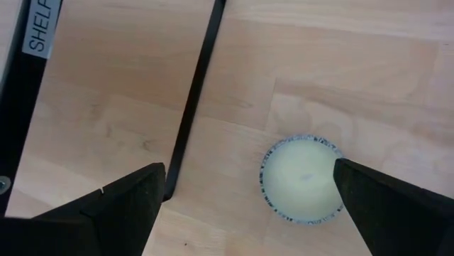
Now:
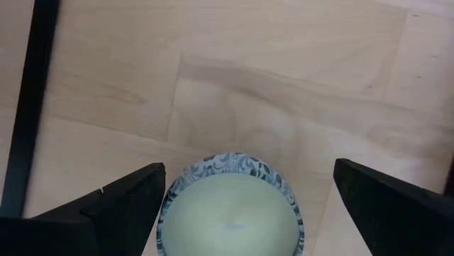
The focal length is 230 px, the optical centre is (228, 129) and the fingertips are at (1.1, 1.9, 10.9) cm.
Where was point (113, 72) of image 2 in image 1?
[236, 90]
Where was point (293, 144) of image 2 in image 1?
[351, 134]
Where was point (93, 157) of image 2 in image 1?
[221, 139]
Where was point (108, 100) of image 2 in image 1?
[232, 106]
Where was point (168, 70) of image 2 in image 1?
[267, 88]
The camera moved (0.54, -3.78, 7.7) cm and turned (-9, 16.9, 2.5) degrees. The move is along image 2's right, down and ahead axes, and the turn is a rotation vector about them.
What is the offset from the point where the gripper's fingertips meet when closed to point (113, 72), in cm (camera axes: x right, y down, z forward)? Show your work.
Match in image 1: (236, 90)
Lens distortion: small
With the camera's turn undone = (236, 90) rotated by (9, -16.9, -2.5) degrees = (163, 50)
Disparity in x = 163 - 113 = 50 px
Pixels from centre = 163 - 228 = -65 px
Depth = (focal length * move right - pixels from centre * move ahead) / disparity = (230 * 0.54 - (-65) * 7.7) / 50 = (124.2 - (-500.5)) / 50 = 624.7 / 50 = 12.5 cm
Right of the camera = (x - centre x) * depth / focal length = (113 - 228) * 12.5 / 230 = -6.2 cm
Down from the camera = (y - centre y) * depth / focal length = (72 - 129) * 12.5 / 230 = -3.1 cm
From the fingertips = (right, down, depth) - fingertips = (-6.2, -3.1, 12.5) - (1.1, 1.9, 10.9) = (-7.3, -5.0, 1.6) cm
Would closing now pinch that exact spot? no
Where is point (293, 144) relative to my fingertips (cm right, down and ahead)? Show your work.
Match in image 1: (351, 134)
Lens distortion: small
With the camera's turn undone = (351, 134) rotated by (9, -16.9, -2.5) degrees = (274, 95)
Disparity in y = 95 - 144 = -49 px
Pixels from centre = 95 - 129 = -34 px
Depth = (focal length * move down - pixels from centre * move ahead) / disparity = (230 * (-3.78) - (-34) * 7.7) / (-49) = (-869.4 - (-261.8)) / (-49) = -607.6 / (-49) = 12.4 cm
Right of the camera = (x - centre x) * depth / focal length = (293 - 228) * 12.4 / 230 = 3.5 cm
Down from the camera = (y - centre y) * depth / focal length = (144 - 129) * 12.4 / 230 = 0.8 cm
From the fingertips = (right, down, depth) - fingertips = (3.5, 0.8, 12.4) - (1.1, 1.9, 10.9) = (2.4, -1.1, 1.5) cm
Would closing now pinch that exact spot? no
